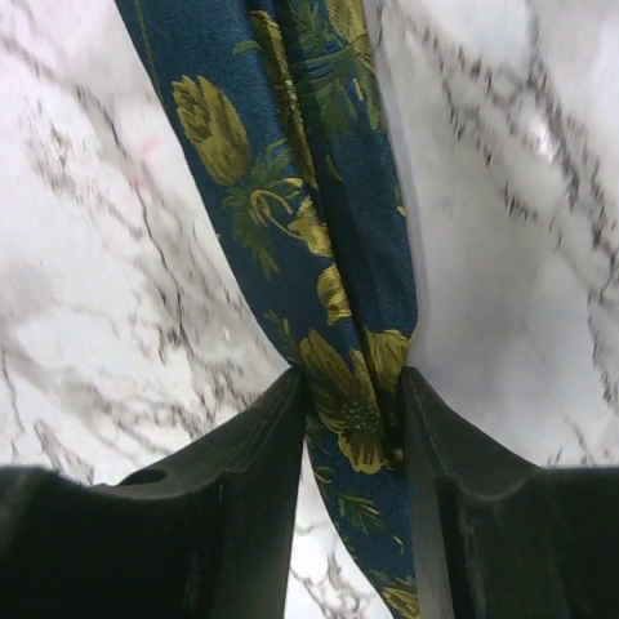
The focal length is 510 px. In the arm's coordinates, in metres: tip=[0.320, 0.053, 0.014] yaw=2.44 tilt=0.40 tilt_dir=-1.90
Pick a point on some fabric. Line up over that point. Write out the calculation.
Fabric: at (265, 83)
Where the gripper would land: (353, 379)
Error right in the picture: about -0.014 m
Error up in the picture: about 0.080 m
Picture right, in the arm's axes = (cos(yaw), sin(yaw)) = (cos(2.44), sin(2.44)) = (-0.764, 0.645)
Picture up, in the arm's axes = (-sin(yaw), cos(yaw)) = (-0.645, -0.764)
Move = error right * picture right + error up * picture up = -0.014 * (-0.764, 0.645) + 0.080 * (-0.645, -0.764) = (-0.041, -0.070) m
Target = tip + move = (0.320, 0.053) + (-0.041, -0.070) = (0.279, -0.017) m
Length of the move = sqrt((-0.041)^2 + (-0.070)^2) = 0.081 m
Already lined up (within 0.02 m)? 0.081 >= 0.02, so no
